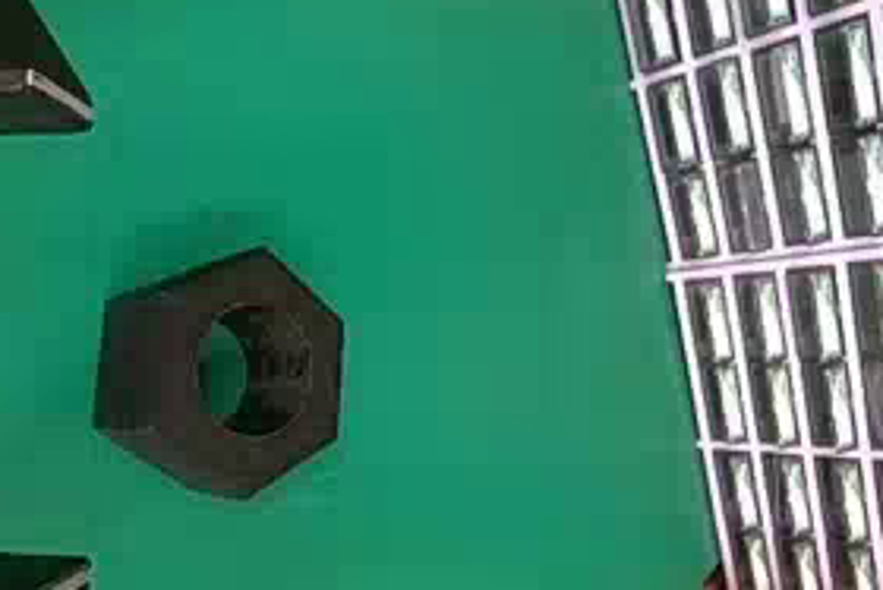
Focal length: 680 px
<question>How much is the width of the black hexagonal nut @ (225, 455)? Reply in plain English.</question>
<answer>I'd put it at 92 mm.</answer>
<question>Work out how far the black hexagonal nut @ (225, 455) is from the camera's viewpoint. Reply in plain English.</question>
<answer>Maybe 251 mm.</answer>
